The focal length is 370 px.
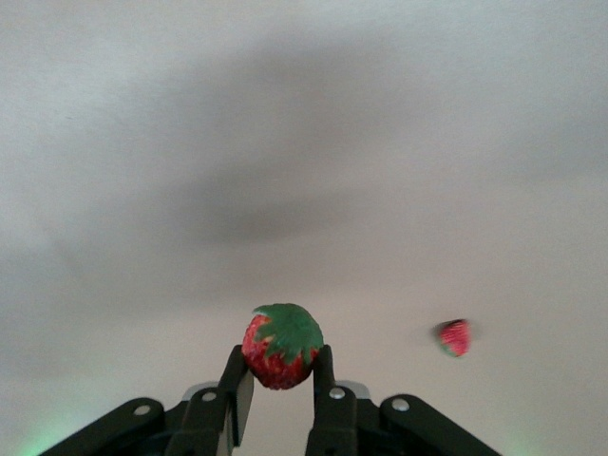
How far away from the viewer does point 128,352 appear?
1.627 ft

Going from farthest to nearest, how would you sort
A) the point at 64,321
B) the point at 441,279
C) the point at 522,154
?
the point at 64,321 > the point at 441,279 > the point at 522,154

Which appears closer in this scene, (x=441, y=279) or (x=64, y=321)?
(x=441, y=279)

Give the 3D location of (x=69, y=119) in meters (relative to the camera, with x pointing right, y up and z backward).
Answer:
(-0.219, 0.102, -0.337)

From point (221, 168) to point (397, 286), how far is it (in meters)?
0.207

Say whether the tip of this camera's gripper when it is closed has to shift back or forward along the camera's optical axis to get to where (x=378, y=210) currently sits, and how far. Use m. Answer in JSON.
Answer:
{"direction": "forward", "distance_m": 0.169}

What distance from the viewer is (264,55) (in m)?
0.283

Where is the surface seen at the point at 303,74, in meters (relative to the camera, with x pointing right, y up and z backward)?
(-0.002, 0.121, -0.286)

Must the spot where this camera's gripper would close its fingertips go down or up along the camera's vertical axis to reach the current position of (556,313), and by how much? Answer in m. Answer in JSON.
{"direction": "down", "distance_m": 0.024}

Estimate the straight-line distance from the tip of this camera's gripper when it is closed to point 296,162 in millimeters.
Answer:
198

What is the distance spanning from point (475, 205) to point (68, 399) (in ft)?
2.144

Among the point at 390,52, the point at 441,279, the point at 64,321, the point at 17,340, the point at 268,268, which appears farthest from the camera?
the point at 17,340

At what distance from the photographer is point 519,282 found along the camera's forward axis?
1.141ft

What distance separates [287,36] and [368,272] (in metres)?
0.224

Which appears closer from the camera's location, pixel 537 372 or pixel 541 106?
pixel 541 106

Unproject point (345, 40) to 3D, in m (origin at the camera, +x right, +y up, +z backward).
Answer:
(0.029, 0.139, -0.269)

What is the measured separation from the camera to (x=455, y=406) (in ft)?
1.472

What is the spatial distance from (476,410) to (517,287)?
0.635 feet

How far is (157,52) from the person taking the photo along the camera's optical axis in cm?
29.5

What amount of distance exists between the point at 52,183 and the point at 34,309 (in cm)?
20.7

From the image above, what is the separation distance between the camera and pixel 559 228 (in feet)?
1.033

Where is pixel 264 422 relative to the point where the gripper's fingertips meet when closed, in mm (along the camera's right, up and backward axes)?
(-50, -219, -364)

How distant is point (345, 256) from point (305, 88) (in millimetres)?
160

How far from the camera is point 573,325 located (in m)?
0.363

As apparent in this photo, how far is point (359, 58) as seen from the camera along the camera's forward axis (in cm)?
27.4

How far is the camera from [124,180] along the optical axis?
1.183ft

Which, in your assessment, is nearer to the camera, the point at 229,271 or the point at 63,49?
the point at 63,49
